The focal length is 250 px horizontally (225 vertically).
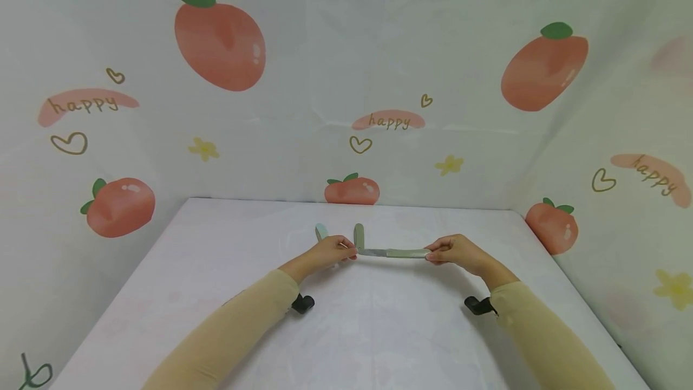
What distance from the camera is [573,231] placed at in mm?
614

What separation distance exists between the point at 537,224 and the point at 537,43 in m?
0.503

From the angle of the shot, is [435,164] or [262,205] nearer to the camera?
[435,164]

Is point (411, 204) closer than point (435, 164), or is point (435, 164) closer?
point (435, 164)

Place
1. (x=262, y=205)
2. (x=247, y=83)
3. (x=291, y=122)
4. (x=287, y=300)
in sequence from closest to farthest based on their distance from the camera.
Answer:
(x=287, y=300) < (x=247, y=83) < (x=291, y=122) < (x=262, y=205)

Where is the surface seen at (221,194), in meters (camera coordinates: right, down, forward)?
(-0.371, 0.000, 0.729)

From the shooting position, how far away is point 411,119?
562mm

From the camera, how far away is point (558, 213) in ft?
2.124

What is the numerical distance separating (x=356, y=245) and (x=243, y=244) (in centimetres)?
27.8

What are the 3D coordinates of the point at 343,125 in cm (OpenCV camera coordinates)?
(-1.5, -17.1, 56.1)

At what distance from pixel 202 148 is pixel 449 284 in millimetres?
683

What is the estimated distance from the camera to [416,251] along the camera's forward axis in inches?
22.47

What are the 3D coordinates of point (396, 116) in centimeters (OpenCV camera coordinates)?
(10.1, -19.0, 55.4)

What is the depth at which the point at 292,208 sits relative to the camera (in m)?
0.730

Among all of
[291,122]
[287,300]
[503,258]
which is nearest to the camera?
[287,300]

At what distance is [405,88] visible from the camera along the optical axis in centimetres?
50.9

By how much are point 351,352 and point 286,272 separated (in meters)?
0.202

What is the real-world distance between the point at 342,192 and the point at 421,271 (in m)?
0.307

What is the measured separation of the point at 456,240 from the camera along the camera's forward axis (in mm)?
545

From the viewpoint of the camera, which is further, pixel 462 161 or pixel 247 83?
pixel 462 161

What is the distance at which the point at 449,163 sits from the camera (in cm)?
64.7

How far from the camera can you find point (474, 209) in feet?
2.515

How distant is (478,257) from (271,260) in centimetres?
45.0
